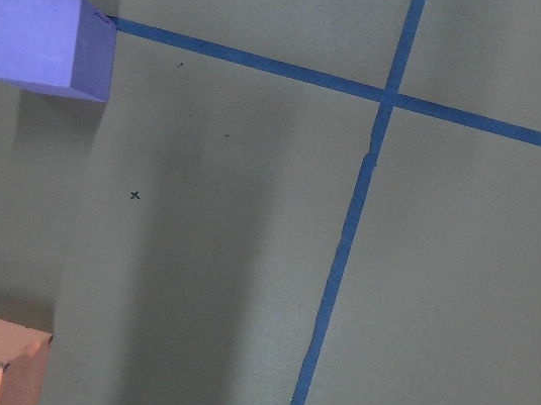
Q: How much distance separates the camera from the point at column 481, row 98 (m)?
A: 0.35 m
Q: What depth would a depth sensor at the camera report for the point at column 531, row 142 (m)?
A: 0.35 m
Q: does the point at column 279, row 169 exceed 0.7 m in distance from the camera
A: no
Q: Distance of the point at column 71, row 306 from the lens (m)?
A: 0.37 m
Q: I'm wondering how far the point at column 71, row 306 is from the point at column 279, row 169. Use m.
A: 0.20 m
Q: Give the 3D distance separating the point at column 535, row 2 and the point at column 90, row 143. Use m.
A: 0.35 m
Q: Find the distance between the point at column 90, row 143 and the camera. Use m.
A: 0.36 m
